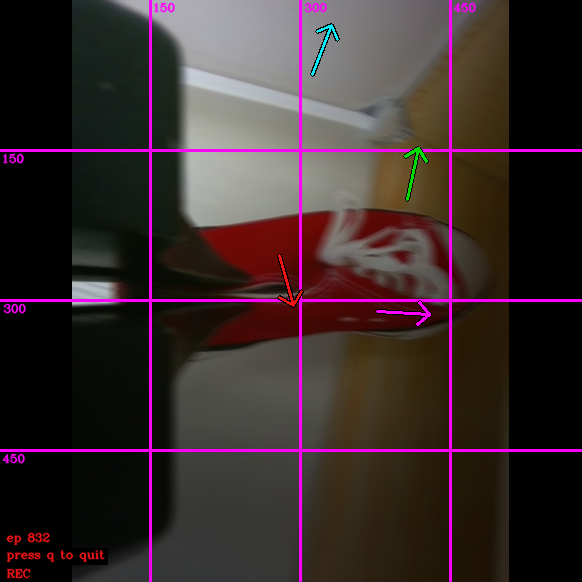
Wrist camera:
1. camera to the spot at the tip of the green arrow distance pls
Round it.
approx. 13 in
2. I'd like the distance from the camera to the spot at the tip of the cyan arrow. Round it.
approx. 10 in
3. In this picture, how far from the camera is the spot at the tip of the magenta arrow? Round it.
approx. 8 in
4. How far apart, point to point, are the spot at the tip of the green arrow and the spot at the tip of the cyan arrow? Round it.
approx. 5 in
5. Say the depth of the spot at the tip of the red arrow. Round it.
approx. 6 in
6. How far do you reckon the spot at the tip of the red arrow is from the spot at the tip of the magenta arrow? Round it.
approx. 3 in
